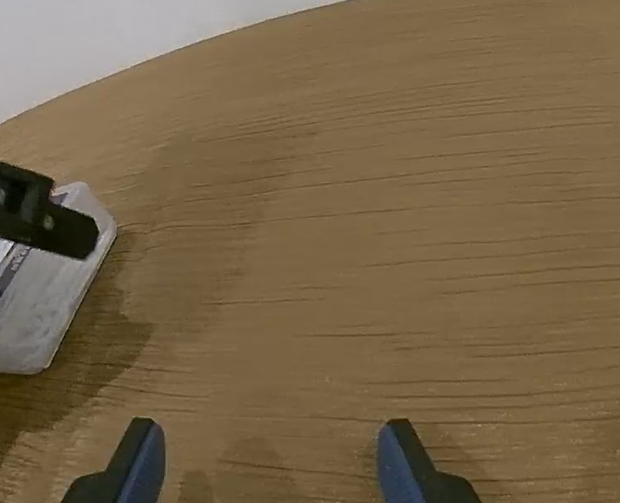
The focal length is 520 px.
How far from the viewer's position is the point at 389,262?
178 millimetres

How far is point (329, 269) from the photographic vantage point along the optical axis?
18.5cm

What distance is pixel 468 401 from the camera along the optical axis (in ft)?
0.439

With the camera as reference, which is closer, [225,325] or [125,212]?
[225,325]

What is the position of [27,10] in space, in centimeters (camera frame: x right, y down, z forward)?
(-26.1, -23.4, 39.4)

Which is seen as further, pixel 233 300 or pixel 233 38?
pixel 233 38

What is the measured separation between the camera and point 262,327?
0.177 m

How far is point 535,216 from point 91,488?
0.160 m

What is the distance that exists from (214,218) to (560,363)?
0.158 meters

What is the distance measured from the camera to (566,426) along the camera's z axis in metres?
0.119

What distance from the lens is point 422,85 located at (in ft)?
0.826

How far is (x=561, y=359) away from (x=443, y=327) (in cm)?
3.8

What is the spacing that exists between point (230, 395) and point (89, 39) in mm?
396

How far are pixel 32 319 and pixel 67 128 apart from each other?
262mm

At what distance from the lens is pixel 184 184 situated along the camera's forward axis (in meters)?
0.260

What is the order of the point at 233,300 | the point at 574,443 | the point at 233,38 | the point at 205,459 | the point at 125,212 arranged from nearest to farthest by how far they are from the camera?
the point at 574,443 < the point at 205,459 < the point at 233,300 < the point at 125,212 < the point at 233,38

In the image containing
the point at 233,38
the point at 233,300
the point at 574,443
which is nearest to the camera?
the point at 574,443

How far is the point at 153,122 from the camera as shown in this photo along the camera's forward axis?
1.089 feet

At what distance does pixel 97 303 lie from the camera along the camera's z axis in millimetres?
218

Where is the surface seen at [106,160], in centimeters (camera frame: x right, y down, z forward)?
(-13.3, -6.1, 31.6)

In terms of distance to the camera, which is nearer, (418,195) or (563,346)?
(563,346)

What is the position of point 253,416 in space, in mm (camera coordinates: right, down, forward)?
(-17, 51, 152)

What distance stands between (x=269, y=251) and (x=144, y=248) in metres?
0.070
